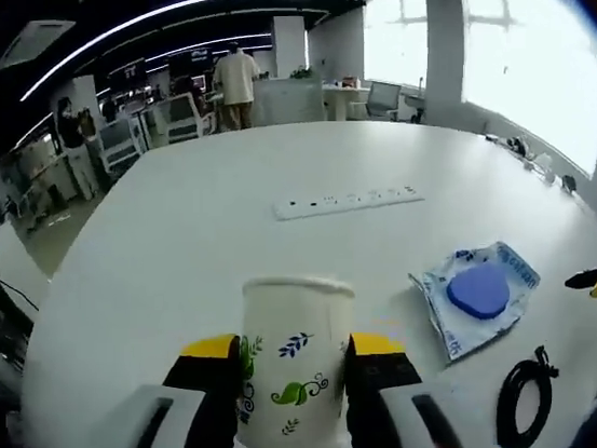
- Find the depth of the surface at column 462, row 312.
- 18.6 cm
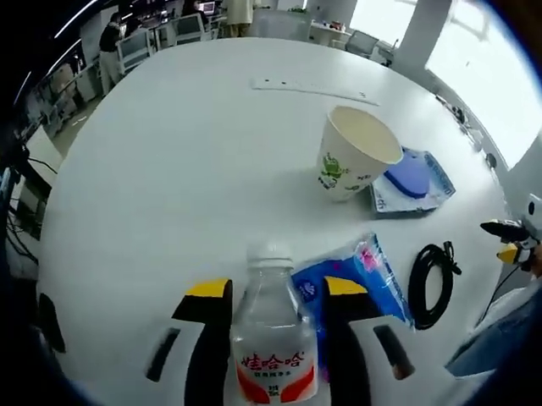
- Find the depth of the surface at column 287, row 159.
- 20.6 cm
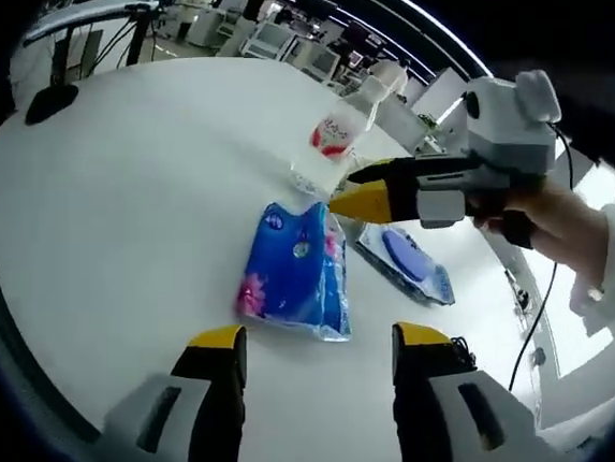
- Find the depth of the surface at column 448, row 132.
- 456.1 cm
